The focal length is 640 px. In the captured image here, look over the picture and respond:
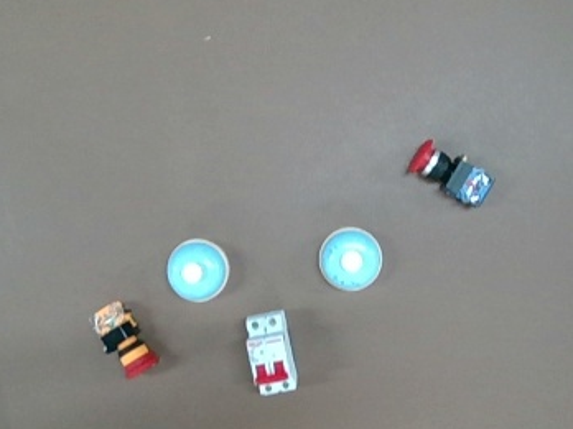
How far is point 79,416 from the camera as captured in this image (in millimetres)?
676

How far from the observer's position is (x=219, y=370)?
666 millimetres

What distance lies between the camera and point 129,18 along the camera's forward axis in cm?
67.4

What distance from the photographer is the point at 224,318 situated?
66.6cm

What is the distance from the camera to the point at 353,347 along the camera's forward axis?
65.7cm

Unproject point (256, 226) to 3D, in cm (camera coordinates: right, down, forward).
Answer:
(-3.1, 1.3, 66.4)

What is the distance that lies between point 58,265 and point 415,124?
1.317 feet

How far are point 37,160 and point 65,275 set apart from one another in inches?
4.91

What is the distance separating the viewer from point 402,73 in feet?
2.14

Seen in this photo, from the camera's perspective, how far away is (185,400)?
0.67m

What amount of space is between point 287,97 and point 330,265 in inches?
7.01

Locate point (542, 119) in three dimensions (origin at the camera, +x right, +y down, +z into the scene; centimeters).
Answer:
(25.9, -9.6, 64.3)

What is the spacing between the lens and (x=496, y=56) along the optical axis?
2.121ft

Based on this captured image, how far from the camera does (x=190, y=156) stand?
26.34 inches

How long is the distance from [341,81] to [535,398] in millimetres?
385

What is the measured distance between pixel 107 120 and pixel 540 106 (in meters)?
0.44

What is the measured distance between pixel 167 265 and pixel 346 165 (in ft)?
0.70

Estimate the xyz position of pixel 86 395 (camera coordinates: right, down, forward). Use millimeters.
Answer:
(-214, 194, 675)
